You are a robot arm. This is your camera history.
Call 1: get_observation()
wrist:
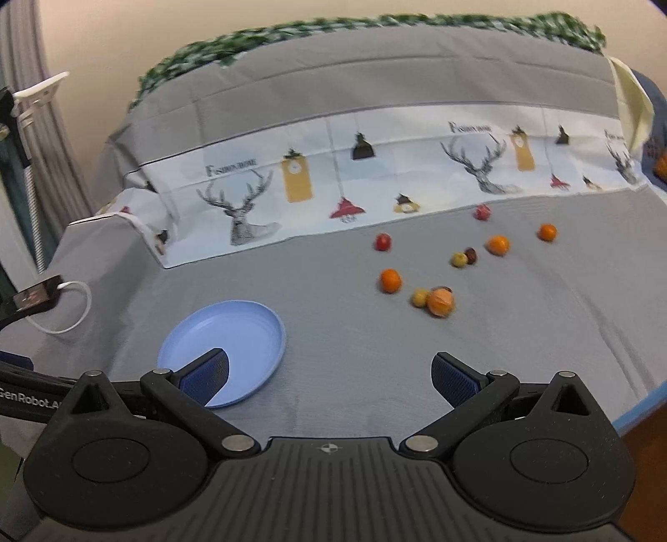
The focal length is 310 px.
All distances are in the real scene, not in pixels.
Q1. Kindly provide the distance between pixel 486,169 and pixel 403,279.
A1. 0.441 m

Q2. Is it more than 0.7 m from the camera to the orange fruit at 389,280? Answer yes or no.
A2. no

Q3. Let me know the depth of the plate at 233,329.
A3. 0.454 m

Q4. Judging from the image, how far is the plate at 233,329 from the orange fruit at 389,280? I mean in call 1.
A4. 0.248 m

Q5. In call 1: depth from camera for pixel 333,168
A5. 0.700 m

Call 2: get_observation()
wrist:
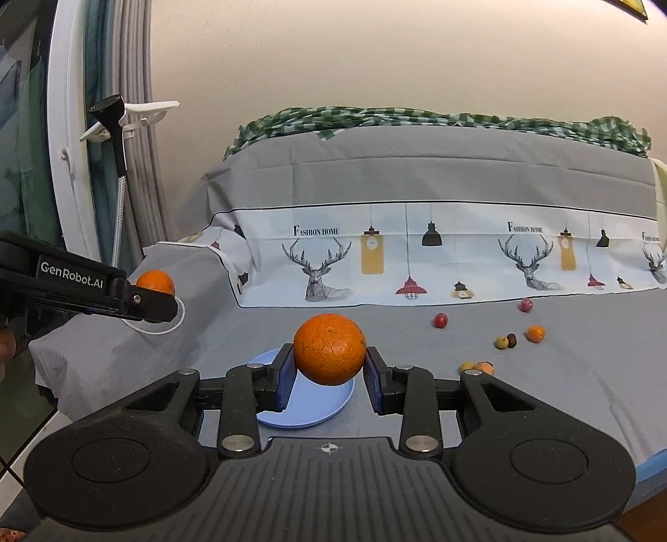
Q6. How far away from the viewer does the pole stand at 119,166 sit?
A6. 0.741 m

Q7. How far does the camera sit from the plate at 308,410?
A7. 0.447 m

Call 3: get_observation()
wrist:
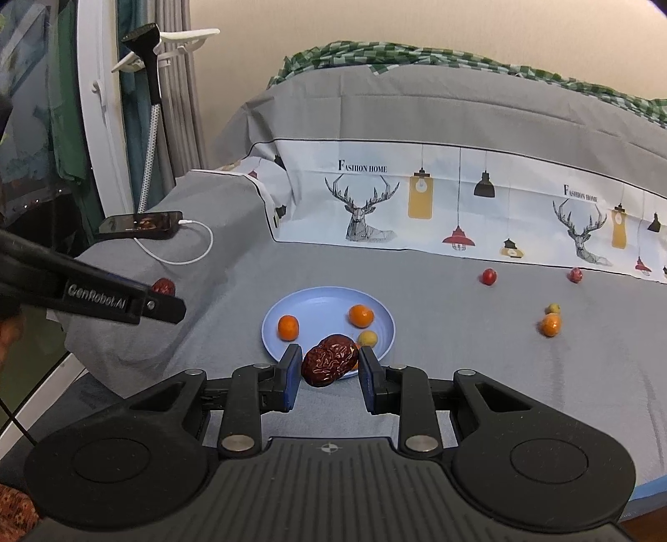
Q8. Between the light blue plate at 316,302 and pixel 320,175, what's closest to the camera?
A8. the light blue plate at 316,302

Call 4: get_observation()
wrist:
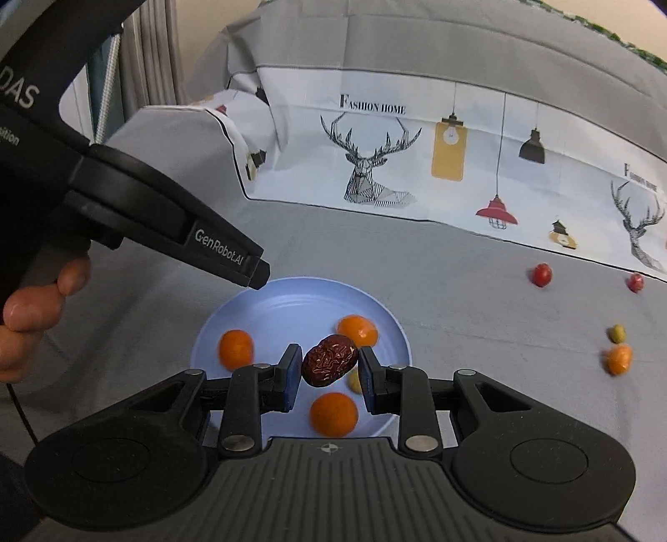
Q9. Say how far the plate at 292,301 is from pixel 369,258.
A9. 0.127 m

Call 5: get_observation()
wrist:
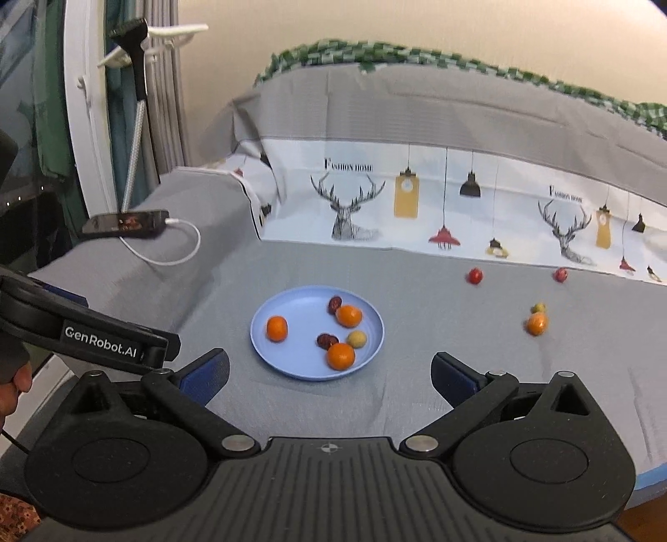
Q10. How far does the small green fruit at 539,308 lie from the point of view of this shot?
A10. 0.487 m

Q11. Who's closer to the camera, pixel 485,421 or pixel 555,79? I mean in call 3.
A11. pixel 485,421

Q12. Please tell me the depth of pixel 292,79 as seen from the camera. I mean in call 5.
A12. 0.726 m

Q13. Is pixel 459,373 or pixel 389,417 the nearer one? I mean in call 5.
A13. pixel 459,373

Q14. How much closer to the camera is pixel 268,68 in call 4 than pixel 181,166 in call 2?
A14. 0.555 m

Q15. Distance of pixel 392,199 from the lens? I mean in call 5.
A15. 0.754 m

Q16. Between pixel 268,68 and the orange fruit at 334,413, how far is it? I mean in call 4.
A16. 0.605 m

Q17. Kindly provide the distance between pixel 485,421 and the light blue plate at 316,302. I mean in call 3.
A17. 0.467 m

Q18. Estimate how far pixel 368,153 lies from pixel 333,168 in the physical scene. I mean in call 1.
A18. 0.091 m

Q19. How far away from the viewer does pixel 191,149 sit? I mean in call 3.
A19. 1.018 m

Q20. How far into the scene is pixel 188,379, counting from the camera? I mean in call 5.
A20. 0.093 m

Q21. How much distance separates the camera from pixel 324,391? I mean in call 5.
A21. 0.384 m

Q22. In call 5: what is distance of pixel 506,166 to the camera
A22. 0.666 m

